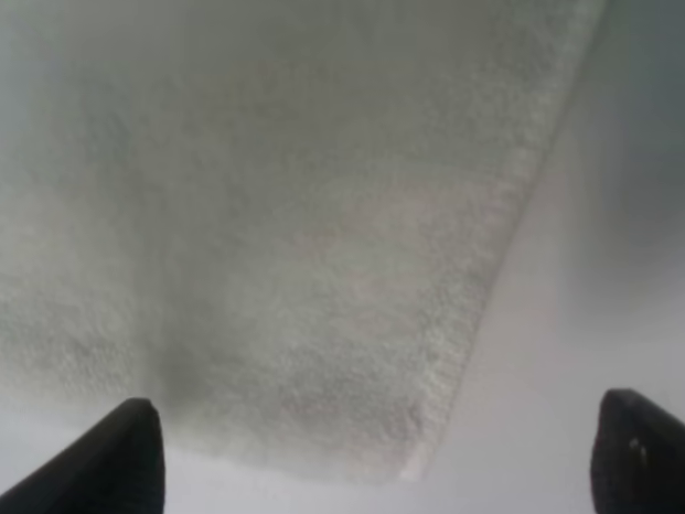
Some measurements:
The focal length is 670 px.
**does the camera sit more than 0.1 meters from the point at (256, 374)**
yep

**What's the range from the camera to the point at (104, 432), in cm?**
9.5 centimeters

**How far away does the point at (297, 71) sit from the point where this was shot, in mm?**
125 millimeters

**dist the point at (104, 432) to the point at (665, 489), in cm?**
7.6 centimeters

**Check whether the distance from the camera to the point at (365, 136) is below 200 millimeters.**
yep

